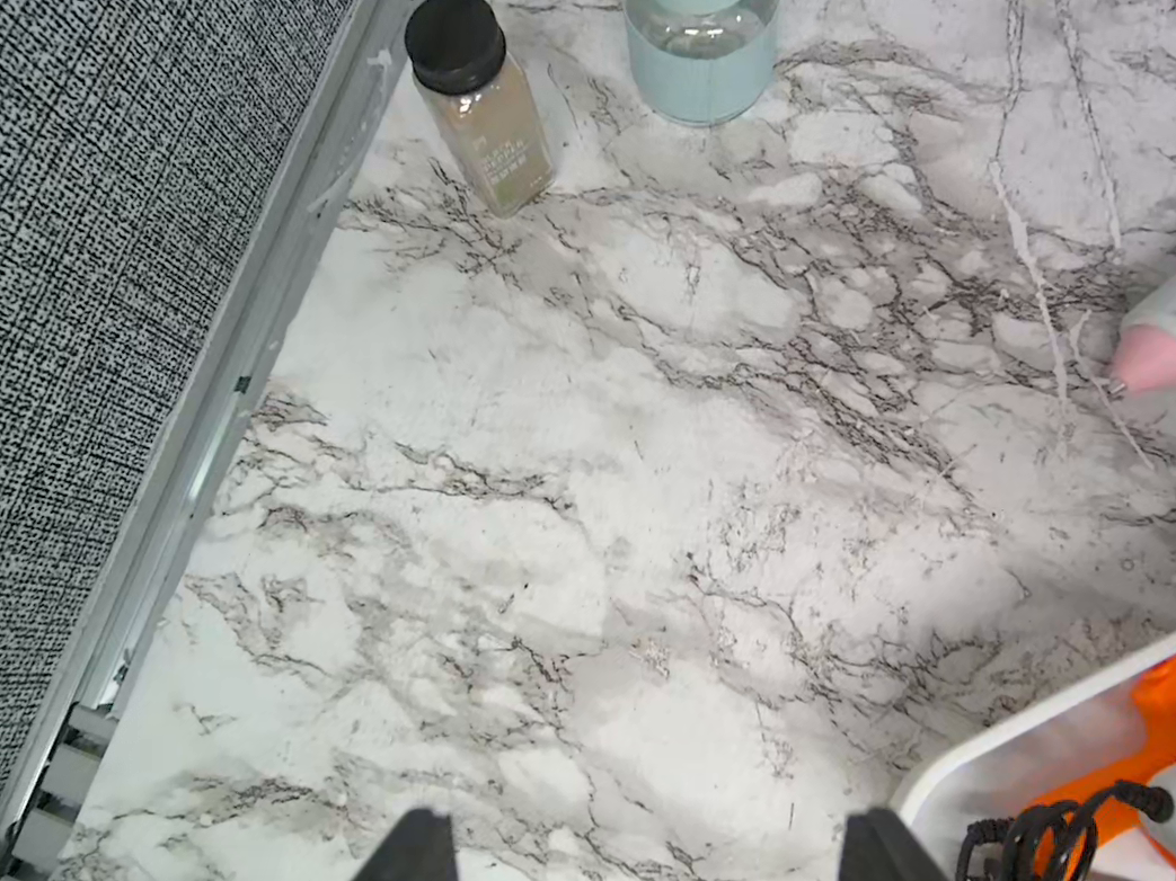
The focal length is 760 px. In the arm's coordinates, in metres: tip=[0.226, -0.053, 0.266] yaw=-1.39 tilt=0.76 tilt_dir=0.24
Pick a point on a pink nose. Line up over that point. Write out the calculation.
Pink nose: pixel (1146, 367)
Where the gripper would land: (663, 707)
Offset right in the image ≈ 0.220 m
Offset up in the image ≈ 0.139 m
Image right, in the arm's axes = (cos(yaw), sin(yaw)) = (cos(-1.39), sin(-1.39)) = (0.180, -0.984)
Image up, in the arm's axes = (-sin(yaw), cos(yaw)) = (0.984, 0.180)
Move = offset right × image right + offset up × image up = 0.220 × (0.180, -0.984) + 0.139 × (0.984, 0.180) = (0.176, -0.191) m
Target = tip + move = (0.226, -0.053) + (0.176, -0.191) = (0.402, -0.244) m
Distance to move = √(0.176² + (-0.191)²) = 0.260 m
Lined up to begin with (within 0.02 m)? 0.260 ≥ 0.02, so no
